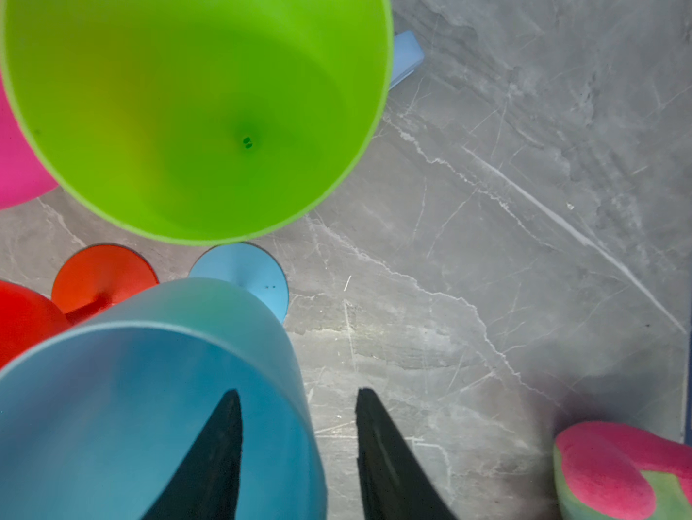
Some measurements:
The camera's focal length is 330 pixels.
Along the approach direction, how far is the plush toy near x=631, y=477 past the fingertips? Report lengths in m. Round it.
0.05 meters
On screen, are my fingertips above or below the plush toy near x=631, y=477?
Above
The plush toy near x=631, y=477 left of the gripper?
No
